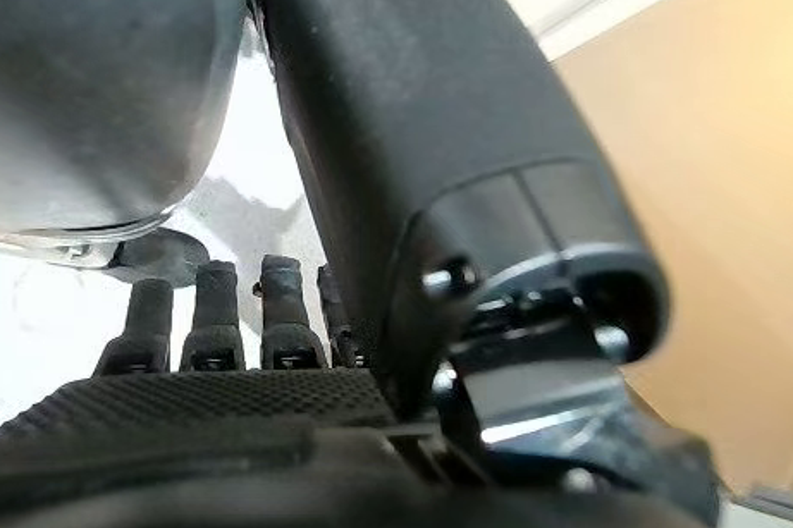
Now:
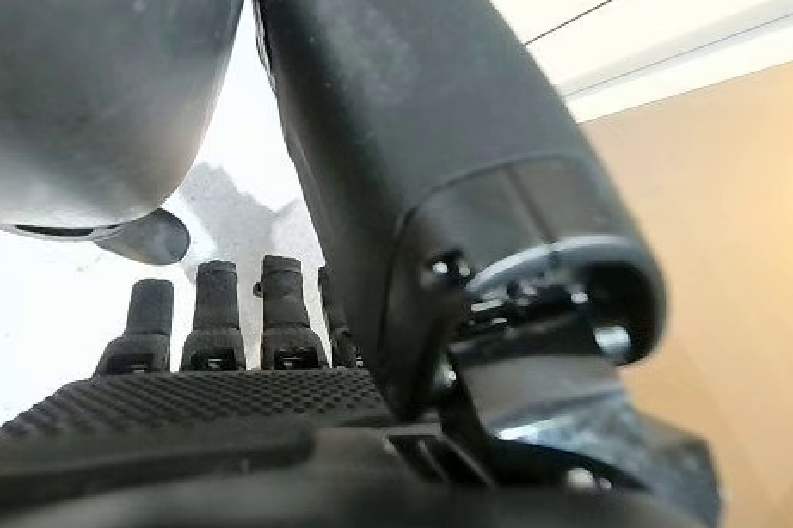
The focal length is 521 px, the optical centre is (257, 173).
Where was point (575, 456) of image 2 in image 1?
on the gripper
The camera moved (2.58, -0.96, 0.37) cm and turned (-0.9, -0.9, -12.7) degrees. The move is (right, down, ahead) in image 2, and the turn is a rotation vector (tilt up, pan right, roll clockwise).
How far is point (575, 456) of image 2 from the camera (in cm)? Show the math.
In image 1: it moves with the camera, so can't triangulate
Depth ~ 4.4 cm
